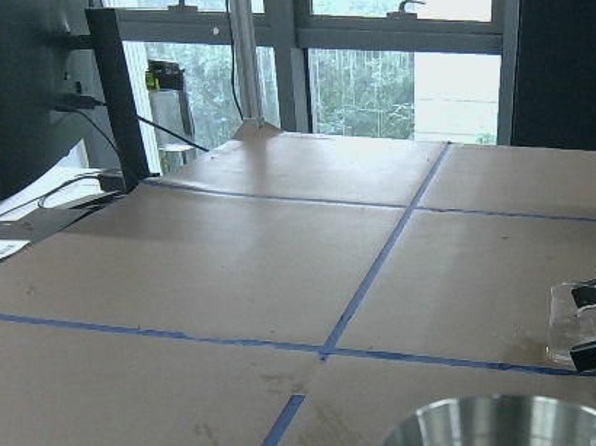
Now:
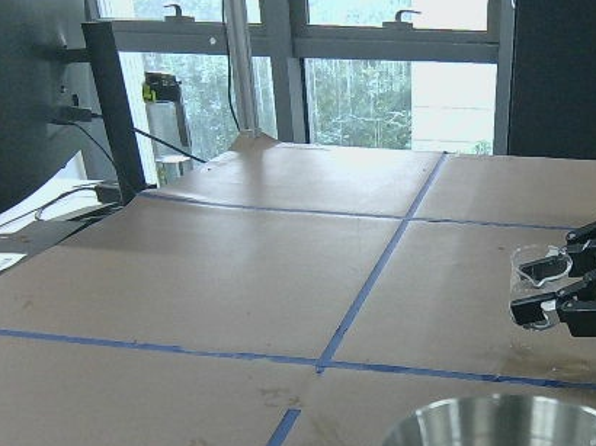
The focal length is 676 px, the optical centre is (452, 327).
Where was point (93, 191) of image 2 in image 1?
[96, 179]
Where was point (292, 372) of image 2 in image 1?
[296, 359]
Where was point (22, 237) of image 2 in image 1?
[25, 224]
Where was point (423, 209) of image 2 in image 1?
[427, 199]
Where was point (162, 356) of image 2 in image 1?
[165, 342]
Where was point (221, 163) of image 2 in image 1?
[225, 152]
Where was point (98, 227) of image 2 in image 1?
[100, 214]
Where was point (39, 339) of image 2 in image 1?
[43, 324]
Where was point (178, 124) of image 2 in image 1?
[181, 112]
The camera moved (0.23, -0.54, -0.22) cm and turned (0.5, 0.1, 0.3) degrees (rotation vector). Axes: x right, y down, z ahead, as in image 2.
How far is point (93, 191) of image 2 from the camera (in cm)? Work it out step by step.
Match in image 1: (96, 179)
Lens distortion: small
With the camera's turn undone = (96, 179) rotated by (-0.5, -0.1, -0.3) degrees = (94, 187)
Shift in y = 187 − 191 = -4 px, too small to triangulate
Estimated depth ≈ 125.0 cm
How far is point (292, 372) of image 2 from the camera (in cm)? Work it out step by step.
Match in image 1: (296, 359)
Lens distortion: small
With the camera's turn undone = (296, 359) rotated by (-0.5, -0.1, -0.3) degrees = (295, 366)
Shift in y = 366 − 372 = -6 px, too small to triangulate
Estimated depth ≈ 57.9 cm
